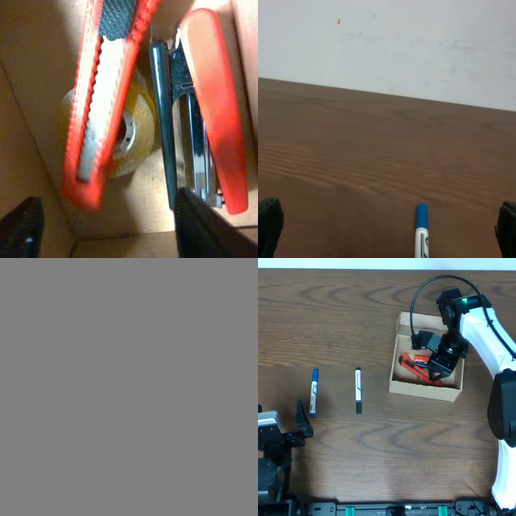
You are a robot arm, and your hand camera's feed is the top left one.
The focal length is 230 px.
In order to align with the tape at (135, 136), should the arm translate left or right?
right
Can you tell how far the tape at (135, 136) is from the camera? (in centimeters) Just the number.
12.1
